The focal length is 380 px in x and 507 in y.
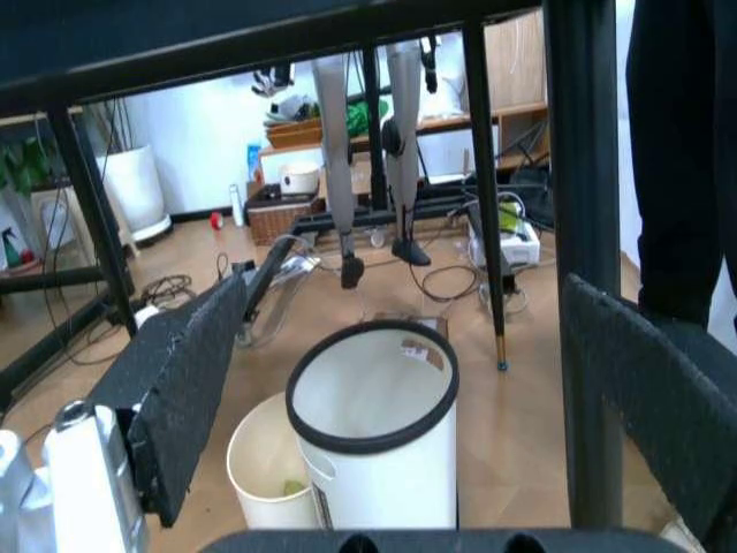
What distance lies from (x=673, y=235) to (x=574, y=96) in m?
0.694

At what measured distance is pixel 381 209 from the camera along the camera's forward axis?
6.548 ft

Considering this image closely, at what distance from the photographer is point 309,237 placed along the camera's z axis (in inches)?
82.57

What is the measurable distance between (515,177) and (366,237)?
885mm

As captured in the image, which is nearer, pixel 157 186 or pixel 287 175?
pixel 287 175

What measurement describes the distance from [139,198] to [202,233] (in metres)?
0.424

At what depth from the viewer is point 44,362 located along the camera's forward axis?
148.8 cm

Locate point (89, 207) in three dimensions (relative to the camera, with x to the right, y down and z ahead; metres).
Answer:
(-0.821, -0.151, 1.090)

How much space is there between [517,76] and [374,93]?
874mm

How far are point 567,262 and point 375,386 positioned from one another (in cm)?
36.5

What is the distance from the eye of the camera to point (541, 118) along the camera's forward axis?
86.59 inches

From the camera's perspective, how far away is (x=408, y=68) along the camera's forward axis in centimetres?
111.2

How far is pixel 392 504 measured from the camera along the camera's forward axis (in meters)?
0.418

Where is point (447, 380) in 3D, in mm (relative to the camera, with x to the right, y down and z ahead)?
(109, 105, 499)

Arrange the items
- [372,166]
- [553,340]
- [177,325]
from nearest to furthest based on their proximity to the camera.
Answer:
1. [177,325]
2. [553,340]
3. [372,166]

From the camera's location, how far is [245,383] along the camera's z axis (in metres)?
1.277

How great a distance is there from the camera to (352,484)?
41.3cm

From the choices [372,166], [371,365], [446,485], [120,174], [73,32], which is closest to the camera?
[73,32]

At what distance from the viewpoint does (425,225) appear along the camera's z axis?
2105mm

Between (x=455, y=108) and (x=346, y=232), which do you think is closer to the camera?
(x=346, y=232)

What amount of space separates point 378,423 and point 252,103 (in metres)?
2.451

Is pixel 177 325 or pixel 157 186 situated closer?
pixel 177 325

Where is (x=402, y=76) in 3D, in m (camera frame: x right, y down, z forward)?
(0.110, -0.451, 1.119)
